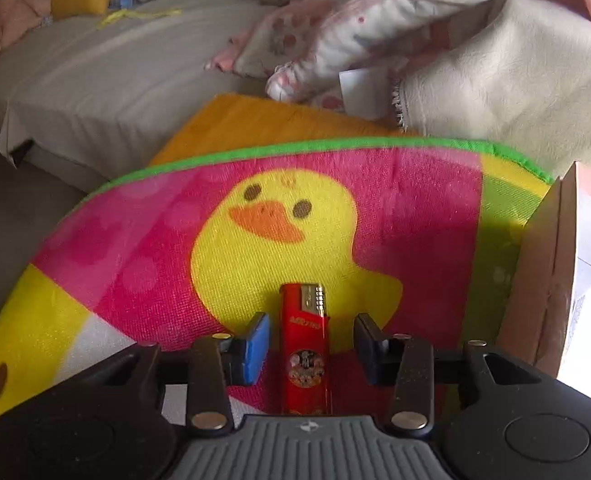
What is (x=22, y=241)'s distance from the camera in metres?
0.877

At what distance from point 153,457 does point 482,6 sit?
1.041ft

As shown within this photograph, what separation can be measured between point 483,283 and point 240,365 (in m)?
0.149

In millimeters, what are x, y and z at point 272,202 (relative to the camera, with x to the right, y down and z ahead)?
(-14, -23, 211)

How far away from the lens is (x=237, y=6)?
62.6cm

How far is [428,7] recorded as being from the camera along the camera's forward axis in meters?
0.216

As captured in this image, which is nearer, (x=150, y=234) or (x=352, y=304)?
(x=352, y=304)

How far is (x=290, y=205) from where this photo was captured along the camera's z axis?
0.687ft

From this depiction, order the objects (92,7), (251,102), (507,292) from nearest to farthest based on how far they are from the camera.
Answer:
(507,292) → (251,102) → (92,7)

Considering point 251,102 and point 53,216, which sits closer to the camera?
point 251,102

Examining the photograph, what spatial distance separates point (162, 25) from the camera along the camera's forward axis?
23.75 inches

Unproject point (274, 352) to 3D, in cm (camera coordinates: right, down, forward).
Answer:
(-1.0, 5.5, 15.9)

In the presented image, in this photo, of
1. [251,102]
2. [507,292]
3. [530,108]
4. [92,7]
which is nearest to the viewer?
[507,292]

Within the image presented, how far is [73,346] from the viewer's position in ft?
0.513

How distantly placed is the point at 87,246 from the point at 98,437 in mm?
188

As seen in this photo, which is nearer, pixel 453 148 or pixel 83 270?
pixel 83 270

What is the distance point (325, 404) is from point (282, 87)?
11.85 inches

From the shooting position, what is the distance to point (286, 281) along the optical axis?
18.1 centimetres

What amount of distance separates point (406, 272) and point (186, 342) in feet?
0.407

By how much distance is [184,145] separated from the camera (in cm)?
26.1

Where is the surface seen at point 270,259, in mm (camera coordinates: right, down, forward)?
(-14, 11, 188)

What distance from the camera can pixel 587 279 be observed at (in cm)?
14.3

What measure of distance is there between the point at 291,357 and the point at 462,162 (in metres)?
0.184
